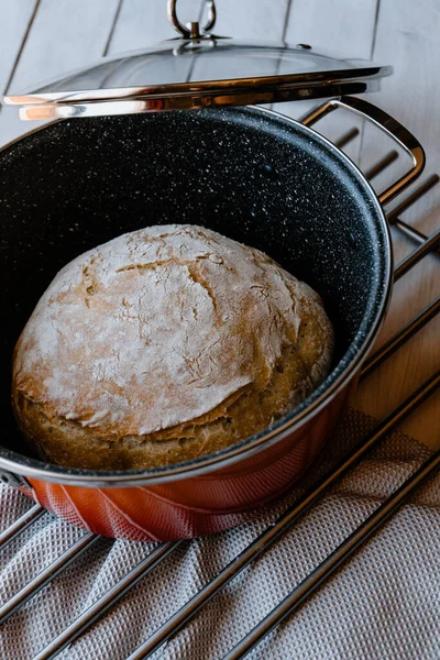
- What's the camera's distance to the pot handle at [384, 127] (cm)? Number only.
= 73.2
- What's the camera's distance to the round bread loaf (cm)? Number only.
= 69.9
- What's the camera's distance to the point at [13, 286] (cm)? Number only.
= 81.0
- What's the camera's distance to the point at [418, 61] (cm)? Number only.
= 97.4
